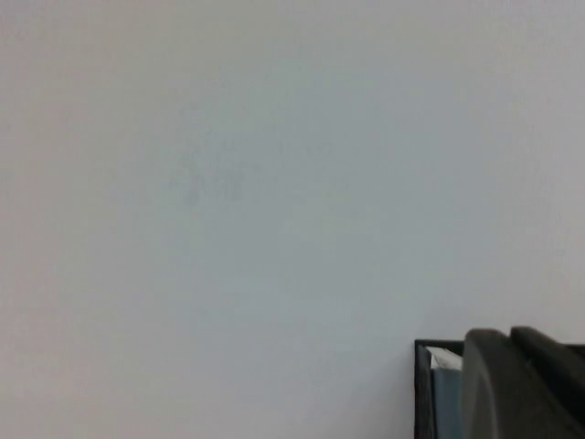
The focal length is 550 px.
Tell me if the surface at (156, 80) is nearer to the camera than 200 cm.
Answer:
Yes
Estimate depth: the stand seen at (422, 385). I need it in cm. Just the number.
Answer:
54.5
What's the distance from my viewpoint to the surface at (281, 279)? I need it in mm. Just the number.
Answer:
606
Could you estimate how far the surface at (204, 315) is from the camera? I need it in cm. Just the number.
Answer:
61.0
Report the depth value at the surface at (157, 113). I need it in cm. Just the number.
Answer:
61.1
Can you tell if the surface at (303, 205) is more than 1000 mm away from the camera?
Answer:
No
